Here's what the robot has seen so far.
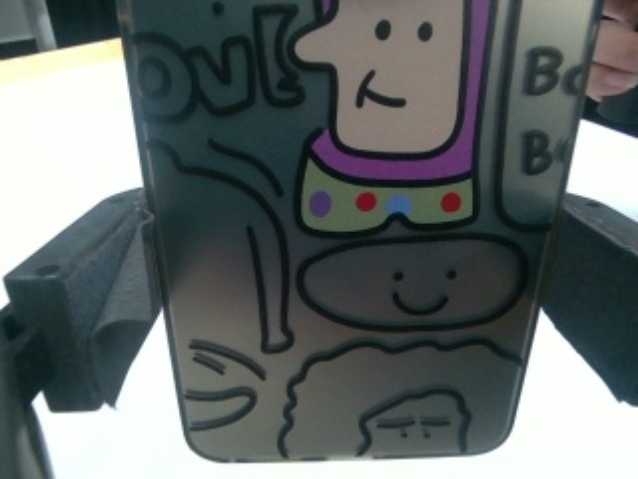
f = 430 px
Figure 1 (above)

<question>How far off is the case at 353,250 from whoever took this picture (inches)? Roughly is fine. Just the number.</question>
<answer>3</answer>
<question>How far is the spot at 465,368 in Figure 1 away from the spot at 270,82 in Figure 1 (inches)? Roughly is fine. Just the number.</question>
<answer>3</answer>
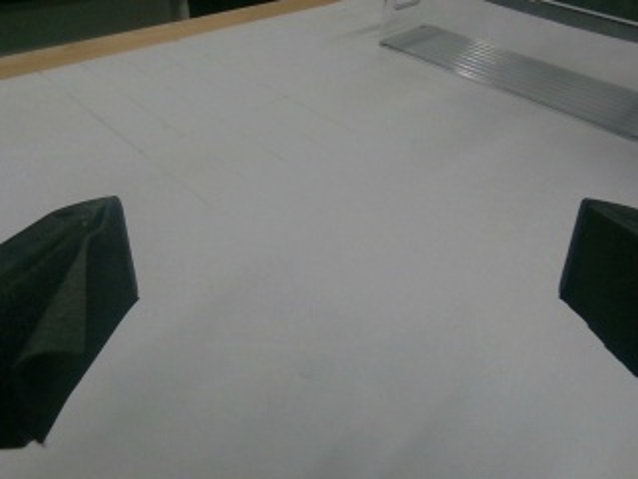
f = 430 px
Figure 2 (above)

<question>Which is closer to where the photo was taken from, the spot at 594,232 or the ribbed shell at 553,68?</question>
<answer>spot at 594,232</answer>
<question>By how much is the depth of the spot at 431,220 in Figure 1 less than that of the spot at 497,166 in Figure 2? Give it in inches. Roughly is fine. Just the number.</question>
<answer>8</answer>
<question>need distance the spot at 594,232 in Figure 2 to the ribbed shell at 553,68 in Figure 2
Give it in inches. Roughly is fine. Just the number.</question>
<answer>13</answer>
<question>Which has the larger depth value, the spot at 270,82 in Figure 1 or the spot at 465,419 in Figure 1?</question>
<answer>spot at 465,419 in Figure 1</answer>
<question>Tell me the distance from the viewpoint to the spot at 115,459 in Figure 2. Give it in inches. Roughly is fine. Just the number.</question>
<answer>6</answer>
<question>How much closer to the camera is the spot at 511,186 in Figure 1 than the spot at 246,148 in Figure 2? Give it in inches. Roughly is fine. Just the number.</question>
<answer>8</answer>
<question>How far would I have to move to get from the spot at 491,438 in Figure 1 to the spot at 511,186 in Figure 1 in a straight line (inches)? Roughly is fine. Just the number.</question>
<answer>2</answer>
